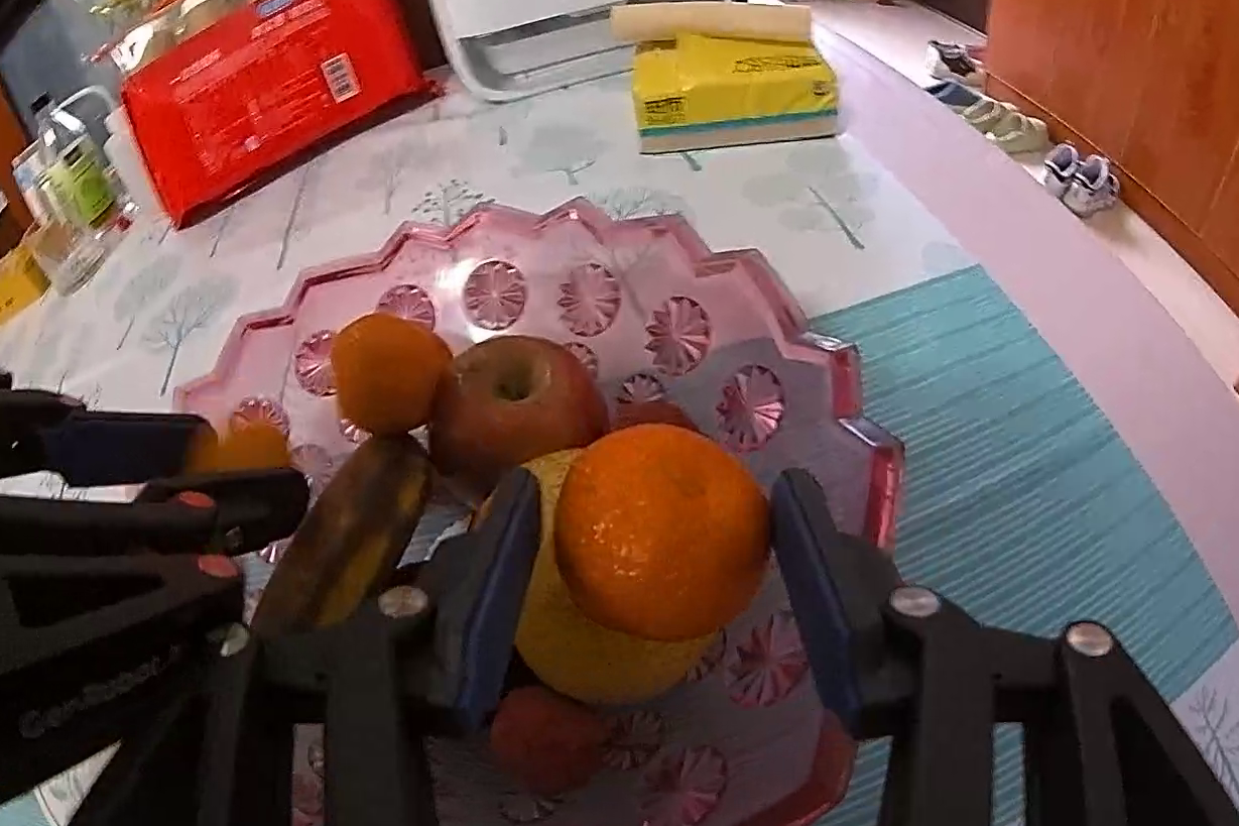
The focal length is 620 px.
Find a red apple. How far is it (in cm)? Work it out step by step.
Location: (515, 399)
Edges: (429, 444), (585, 368)
Apparent span = √((585 − 429)² + (444 − 368)²) = 174 px
Actual span ≈ 5.9 cm
Distance = focal length × actual span ÷ apparent span = 620 × 5.9 ÷ 174 = 21.0 cm
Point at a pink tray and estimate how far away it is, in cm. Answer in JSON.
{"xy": [729, 763], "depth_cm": 12.1}
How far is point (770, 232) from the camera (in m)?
0.334
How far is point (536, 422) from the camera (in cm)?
19.1
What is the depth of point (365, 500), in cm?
15.3
